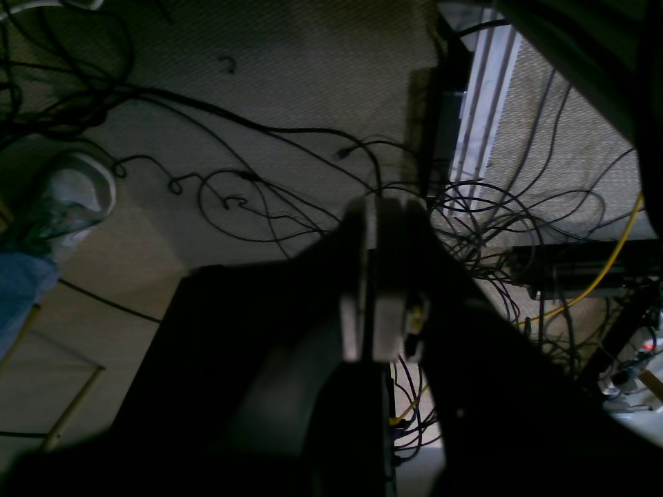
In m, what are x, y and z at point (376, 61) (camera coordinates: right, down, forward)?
(0.071, -0.288, 0.577)

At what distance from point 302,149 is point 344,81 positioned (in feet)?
0.476

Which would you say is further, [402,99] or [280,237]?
[280,237]

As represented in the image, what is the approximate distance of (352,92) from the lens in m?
0.614

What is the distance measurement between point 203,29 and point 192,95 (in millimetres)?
110

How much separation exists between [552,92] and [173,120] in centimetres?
64.5

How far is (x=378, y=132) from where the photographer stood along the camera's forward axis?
649mm

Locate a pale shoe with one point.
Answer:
(70,200)

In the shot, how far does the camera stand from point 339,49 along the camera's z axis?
0.575 m

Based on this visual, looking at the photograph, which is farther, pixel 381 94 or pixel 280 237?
pixel 280 237

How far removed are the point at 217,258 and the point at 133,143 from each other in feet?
0.961

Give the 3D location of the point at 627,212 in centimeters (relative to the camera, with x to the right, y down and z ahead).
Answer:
(59.7, -7.4, 68.8)

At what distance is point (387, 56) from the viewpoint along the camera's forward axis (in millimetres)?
569

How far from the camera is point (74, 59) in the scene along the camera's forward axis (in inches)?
25.76

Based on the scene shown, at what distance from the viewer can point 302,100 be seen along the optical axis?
0.637m

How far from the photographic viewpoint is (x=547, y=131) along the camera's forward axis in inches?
24.19

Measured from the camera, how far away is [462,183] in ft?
2.156
